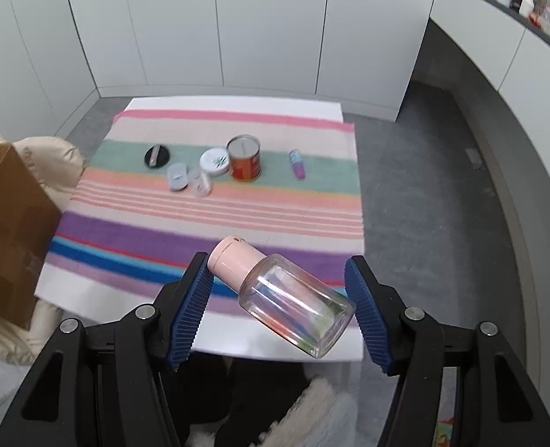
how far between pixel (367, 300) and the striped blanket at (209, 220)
approximately 365 mm
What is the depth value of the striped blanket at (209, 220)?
approximately 427 mm
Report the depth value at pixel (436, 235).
approximately 927 mm
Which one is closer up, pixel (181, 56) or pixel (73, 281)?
pixel (73, 281)
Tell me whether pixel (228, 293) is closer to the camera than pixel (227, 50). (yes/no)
yes
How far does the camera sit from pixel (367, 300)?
approximately 89 mm
